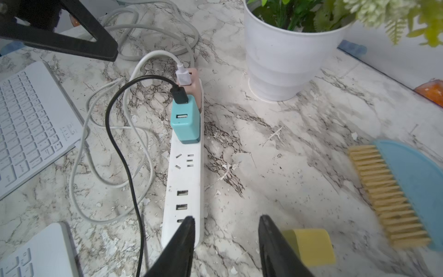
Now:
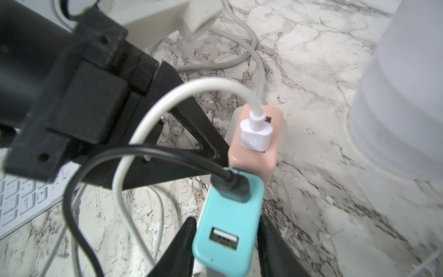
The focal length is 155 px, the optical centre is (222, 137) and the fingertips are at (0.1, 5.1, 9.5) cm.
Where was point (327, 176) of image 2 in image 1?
[238, 106]
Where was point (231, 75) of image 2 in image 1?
[182, 59]
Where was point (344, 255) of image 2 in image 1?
[243, 137]
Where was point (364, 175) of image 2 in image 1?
[255, 103]
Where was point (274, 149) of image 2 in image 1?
[195, 83]
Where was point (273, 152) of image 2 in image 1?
[194, 84]
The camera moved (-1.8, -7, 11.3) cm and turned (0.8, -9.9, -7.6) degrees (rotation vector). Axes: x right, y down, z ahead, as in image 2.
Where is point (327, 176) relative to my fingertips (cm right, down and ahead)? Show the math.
Same point in image 1: (238, 106)
Lens distortion: small, but non-square pixels can throw off triangulation
Estimated depth ≈ 13.9 cm
Right of the camera ≈ 9.4 cm
Down from the camera ≈ 3.3 cm
From the fingertips = (right, down, depth) - fingertips = (9.4, 3.3, 13.9) - (0.1, 5.1, 9.5) = (9.3, -1.8, 4.4) cm
If I closed now, would that point be between the fingertips? no
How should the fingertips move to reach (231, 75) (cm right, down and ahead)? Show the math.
Same point in image 1: (182, 59)
Lens distortion: small, but non-square pixels can throw off triangulation
Estimated depth ≈ 21.5 cm
Right of the camera ≈ 1.2 cm
Down from the camera ≈ -8.0 cm
From the fingertips = (right, down, depth) - fingertips = (1.2, -8.0, 21.5) - (0.1, 5.1, 9.5) = (1.1, -13.1, 12.0) cm
If I closed now, would that point be between the fingertips? no
